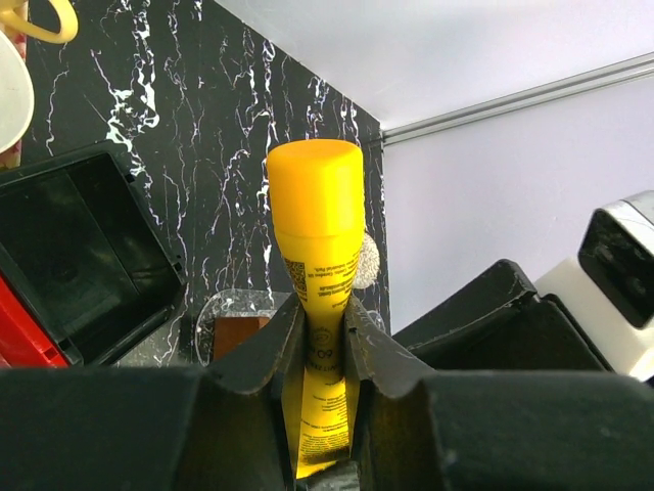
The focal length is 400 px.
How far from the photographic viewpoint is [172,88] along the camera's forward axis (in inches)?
18.80

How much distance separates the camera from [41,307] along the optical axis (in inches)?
10.96

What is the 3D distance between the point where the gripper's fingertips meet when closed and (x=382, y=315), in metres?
0.733

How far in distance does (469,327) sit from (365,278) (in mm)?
609

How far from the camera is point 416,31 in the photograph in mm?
629

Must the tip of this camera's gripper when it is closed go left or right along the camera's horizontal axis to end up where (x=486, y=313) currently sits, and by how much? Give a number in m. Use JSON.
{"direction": "right", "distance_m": 0.075}

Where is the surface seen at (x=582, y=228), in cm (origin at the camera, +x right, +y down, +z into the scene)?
(48.6, -3.9, 75.4)

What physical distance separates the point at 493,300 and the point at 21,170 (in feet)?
1.028

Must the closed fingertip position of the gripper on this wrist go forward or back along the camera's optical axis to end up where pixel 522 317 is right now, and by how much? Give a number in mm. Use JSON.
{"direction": "forward", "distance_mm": 34}

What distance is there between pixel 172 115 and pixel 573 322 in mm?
462

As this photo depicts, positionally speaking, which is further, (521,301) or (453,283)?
(453,283)

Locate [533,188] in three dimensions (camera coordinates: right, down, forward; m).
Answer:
(0.419, -0.123, 0.807)

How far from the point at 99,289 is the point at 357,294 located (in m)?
0.486

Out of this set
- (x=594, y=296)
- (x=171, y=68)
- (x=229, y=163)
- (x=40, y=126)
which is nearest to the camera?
(x=594, y=296)

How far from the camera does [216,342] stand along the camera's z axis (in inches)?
18.94

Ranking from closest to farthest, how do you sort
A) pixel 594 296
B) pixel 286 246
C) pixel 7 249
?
1. pixel 286 246
2. pixel 594 296
3. pixel 7 249

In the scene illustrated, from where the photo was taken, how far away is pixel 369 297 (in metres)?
0.817

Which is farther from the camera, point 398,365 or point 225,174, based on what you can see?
point 225,174

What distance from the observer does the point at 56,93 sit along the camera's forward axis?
1.219 feet

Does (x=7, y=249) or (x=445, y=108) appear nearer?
(x=7, y=249)

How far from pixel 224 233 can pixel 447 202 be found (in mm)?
566

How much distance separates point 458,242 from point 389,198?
20.4 cm

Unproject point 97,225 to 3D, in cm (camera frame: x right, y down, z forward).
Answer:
(-22.5, -2.3, 38.6)

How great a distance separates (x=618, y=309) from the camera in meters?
0.168

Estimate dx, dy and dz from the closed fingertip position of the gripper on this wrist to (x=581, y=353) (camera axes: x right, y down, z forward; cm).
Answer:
(10.8, 2.4, 1.6)

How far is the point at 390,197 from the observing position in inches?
38.90

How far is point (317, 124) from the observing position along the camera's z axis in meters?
0.725
